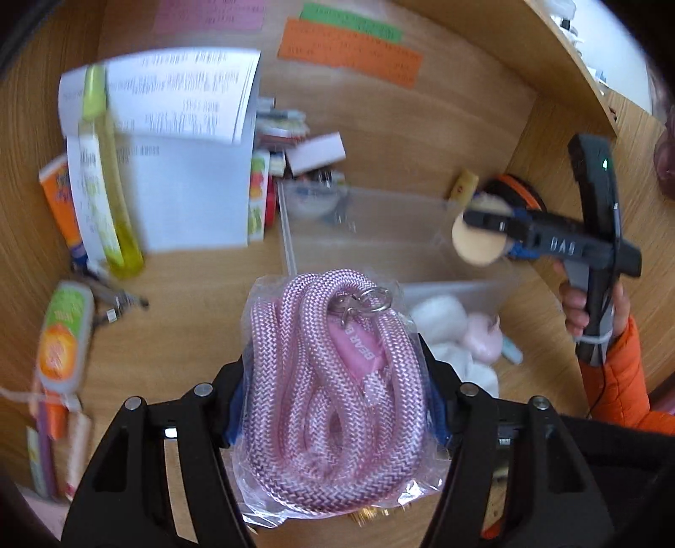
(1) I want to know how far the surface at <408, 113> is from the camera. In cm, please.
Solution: 35.6 cm
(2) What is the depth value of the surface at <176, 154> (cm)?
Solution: 20.0 cm
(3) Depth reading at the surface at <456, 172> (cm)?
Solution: 46.9 cm
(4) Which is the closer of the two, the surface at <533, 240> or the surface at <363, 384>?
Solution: The surface at <363, 384>
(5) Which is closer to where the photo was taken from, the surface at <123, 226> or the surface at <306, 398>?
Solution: The surface at <306, 398>
